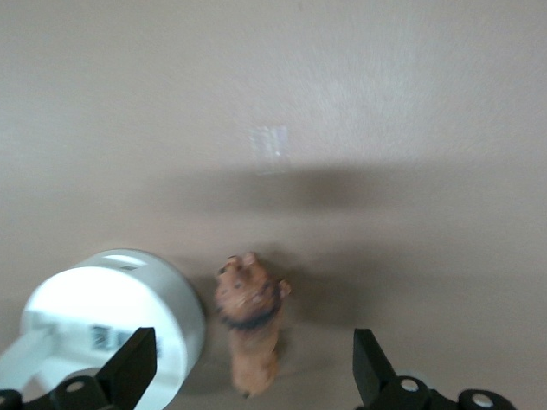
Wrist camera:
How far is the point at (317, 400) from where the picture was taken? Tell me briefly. Maybe 247 millimetres.
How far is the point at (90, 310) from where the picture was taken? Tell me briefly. Maybe 223 millimetres.
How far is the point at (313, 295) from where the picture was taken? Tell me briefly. Maybe 231 millimetres.
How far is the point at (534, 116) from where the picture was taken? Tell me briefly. Maybe 190 millimetres.
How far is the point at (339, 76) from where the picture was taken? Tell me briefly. Maybe 201 millimetres.
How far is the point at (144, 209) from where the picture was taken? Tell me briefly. Maybe 237 millimetres.
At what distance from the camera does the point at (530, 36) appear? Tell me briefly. 183 millimetres or so.
